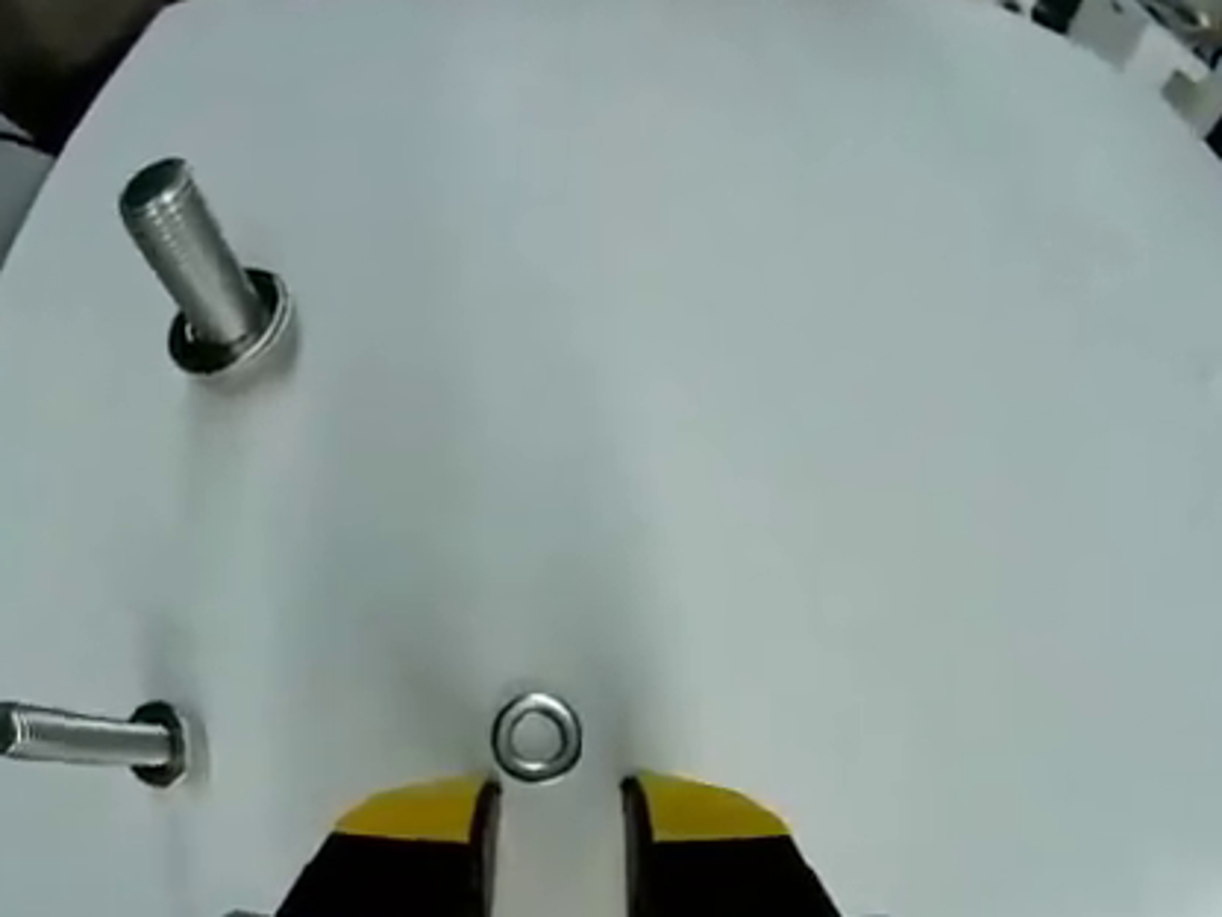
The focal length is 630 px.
> Hey, how wide's the small round silver washer at <530, 768>? Answer in cm. Just the number.
1.9
> Estimate the distance from the camera to the small round silver washer at <530, 768>. Answer in cm. Just the number.
12.7
